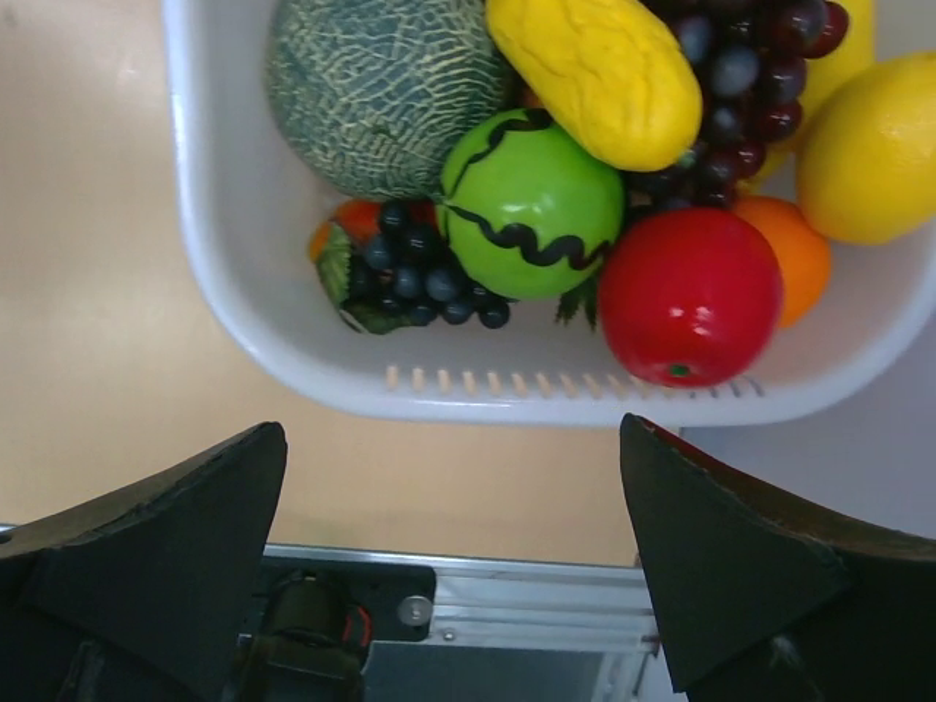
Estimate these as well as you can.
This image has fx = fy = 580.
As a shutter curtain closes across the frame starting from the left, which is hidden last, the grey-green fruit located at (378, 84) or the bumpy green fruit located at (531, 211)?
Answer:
the bumpy green fruit
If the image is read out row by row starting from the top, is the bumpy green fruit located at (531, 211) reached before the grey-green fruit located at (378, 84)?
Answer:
no
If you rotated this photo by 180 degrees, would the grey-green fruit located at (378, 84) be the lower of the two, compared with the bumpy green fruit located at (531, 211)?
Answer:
yes
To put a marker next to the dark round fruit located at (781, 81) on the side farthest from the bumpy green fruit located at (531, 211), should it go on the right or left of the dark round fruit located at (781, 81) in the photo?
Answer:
right
